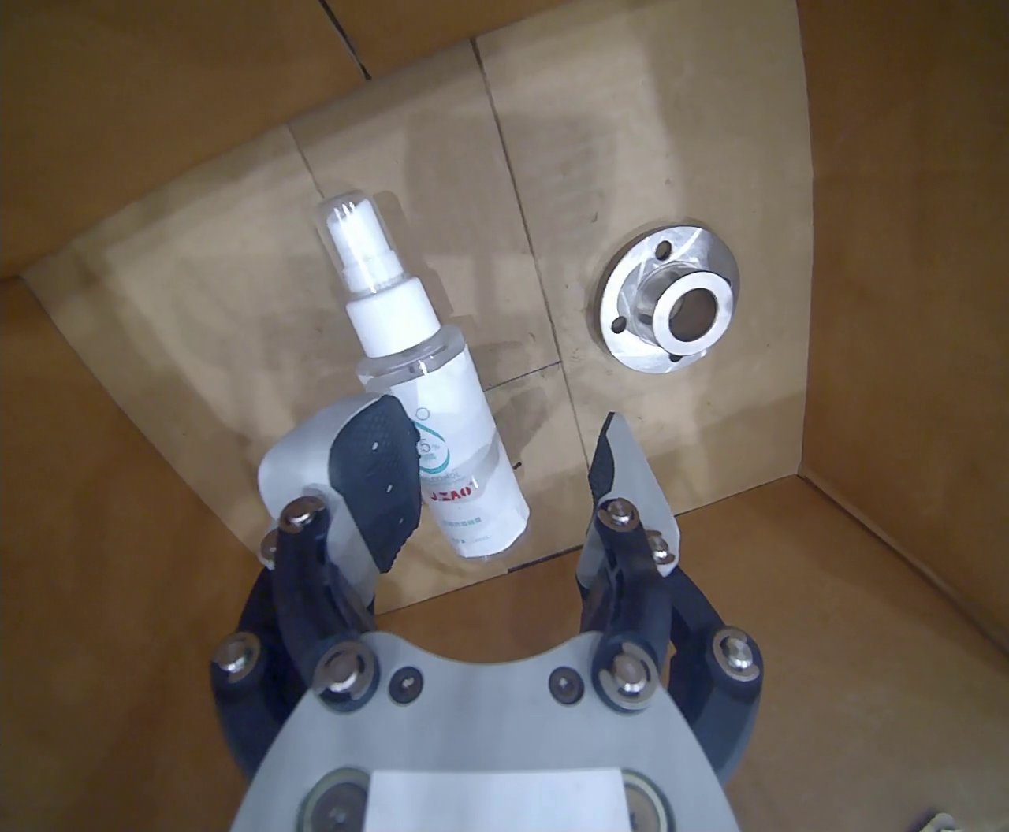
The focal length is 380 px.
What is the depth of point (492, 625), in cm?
19.6
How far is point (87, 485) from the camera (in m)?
0.13
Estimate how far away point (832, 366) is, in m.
0.16
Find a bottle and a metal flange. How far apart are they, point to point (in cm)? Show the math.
Bottle: pixel (418, 359), depth ≈ 11.4 cm
Metal flange: pixel (667, 299), depth ≈ 13.5 cm
Offset in the image plane ≈ 8.9 cm
Depth offset = 13.5 - 11.4 = 2.1 cm
Total distance = √(offset in the image plane² + depth offset²) = √(8.9² + 2.1²) = 9.1 cm
